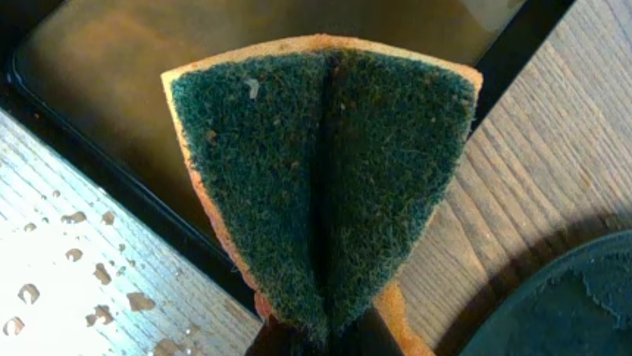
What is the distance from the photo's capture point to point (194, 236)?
0.234 m

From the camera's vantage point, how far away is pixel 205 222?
0.775 ft

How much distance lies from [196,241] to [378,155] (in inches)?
6.76

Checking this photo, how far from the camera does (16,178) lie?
212 mm

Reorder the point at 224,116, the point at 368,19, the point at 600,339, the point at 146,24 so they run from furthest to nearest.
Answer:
the point at 600,339
the point at 368,19
the point at 146,24
the point at 224,116

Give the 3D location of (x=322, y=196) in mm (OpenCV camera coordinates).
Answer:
(1, 3, 79)

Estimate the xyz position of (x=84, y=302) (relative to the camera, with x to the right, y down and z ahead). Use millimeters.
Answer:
(-106, 57, 224)

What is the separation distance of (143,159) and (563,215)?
0.256m

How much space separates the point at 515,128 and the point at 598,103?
71 millimetres

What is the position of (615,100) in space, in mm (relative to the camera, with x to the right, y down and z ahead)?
(202, -52, 315)

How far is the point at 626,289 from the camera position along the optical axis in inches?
12.56

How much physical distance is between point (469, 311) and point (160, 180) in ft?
0.632

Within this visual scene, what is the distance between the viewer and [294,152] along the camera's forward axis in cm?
7.6

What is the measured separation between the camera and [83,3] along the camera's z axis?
0.212 m

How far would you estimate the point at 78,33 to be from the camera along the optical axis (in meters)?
0.213

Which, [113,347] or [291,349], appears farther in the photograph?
[113,347]

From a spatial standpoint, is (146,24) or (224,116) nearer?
(224,116)

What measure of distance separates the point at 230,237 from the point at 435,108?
0.124 feet

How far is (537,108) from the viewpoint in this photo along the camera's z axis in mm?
296

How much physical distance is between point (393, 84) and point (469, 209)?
0.227 m

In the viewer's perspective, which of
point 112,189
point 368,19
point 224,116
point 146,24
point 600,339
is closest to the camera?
point 224,116

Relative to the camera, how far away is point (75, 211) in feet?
0.722

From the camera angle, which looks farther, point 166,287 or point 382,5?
point 382,5
